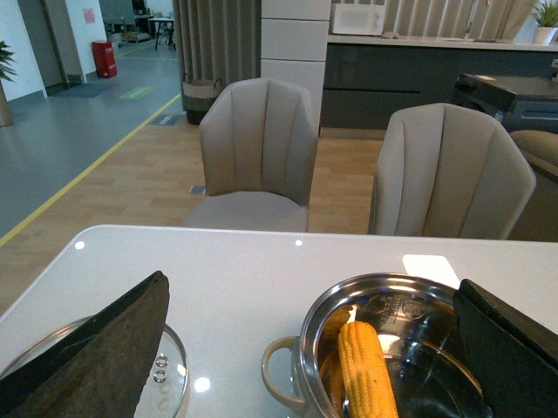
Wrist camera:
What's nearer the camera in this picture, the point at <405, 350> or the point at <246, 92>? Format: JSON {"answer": "point at <405, 350>"}
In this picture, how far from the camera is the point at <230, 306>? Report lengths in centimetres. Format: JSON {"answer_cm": 59}
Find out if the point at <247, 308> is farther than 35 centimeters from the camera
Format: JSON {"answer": true}
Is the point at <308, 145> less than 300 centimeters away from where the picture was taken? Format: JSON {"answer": true}
